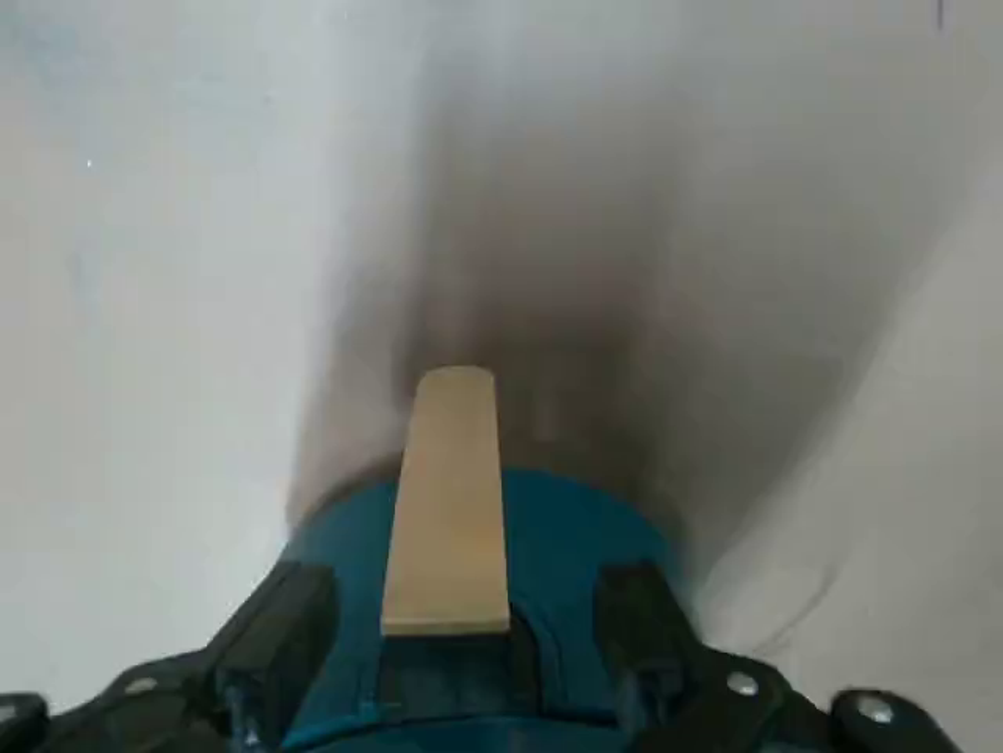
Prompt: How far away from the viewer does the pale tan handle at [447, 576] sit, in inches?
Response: About 6.7 in

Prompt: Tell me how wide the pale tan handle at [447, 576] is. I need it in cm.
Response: About 3.3 cm

